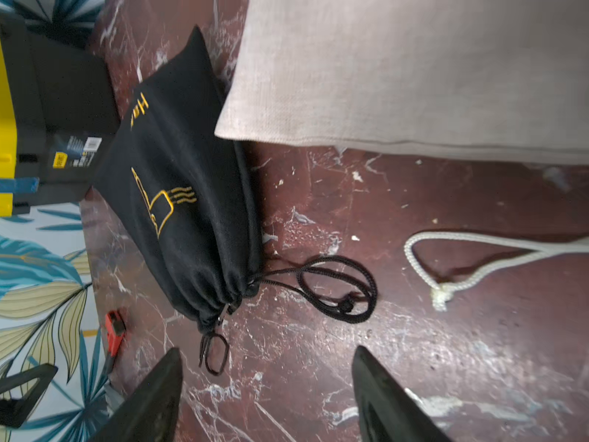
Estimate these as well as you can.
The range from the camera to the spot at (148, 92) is 0.198 m.
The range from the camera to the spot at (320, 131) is 0.119 m.
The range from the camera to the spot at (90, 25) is 0.421 m.
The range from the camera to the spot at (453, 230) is 0.151 m.
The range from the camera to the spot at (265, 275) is 0.236 m.
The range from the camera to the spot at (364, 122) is 0.111 m.
